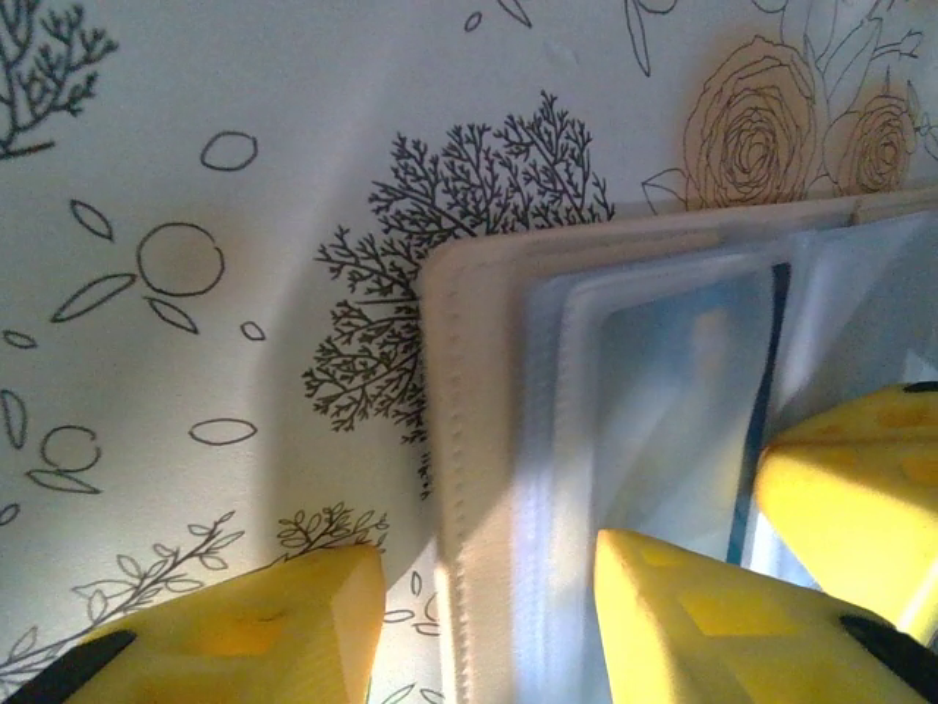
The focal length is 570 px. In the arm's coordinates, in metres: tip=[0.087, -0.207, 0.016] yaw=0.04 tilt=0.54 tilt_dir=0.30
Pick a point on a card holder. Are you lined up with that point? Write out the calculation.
Card holder: at (484, 338)
Spot straight below the gripper: (475, 551)
Gap right in the picture ≈ 0.003 m
Gap up in the picture ≈ 0.038 m
Picture right, in the arm's axes = (cos(yaw), sin(yaw)) = (cos(0.04), sin(0.04)) = (0.999, 0.040)
Picture up, in the arm's axes = (-sin(yaw), cos(yaw)) = (-0.040, 0.999)
Move = gap right · picture right + gap up · picture up = 0.003 · (0.999, 0.040) + 0.038 · (-0.040, 0.999) = (0.001, 0.038) m
Goal = tip + move = (0.087, -0.207) + (0.001, 0.038) = (0.088, -0.169) m
Length of the move = √(0.001² + 0.038²) = 0.038 m
Lined up (within 0.02 m)? 0.038 ≥ 0.02, so no
